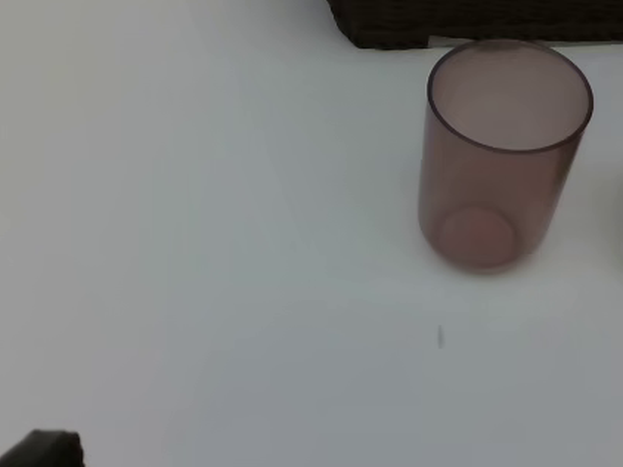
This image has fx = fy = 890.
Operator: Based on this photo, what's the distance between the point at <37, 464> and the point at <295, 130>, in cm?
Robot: 39.8 cm
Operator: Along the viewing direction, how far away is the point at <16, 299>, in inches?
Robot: 16.9 in
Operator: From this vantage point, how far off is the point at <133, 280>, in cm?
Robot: 43.6 cm
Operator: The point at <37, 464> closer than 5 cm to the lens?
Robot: no
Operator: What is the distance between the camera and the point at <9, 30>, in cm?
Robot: 54.5 cm
